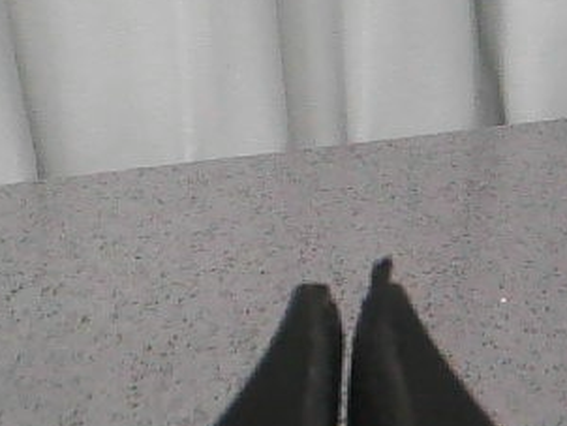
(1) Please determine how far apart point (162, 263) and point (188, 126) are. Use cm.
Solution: about 12.0 cm
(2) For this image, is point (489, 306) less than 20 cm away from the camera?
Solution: no
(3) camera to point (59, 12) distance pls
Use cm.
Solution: about 56.8 cm
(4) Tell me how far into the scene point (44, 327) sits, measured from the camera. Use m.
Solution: about 0.447 m
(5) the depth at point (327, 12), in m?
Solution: about 0.590 m
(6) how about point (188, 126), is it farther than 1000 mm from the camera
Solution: no
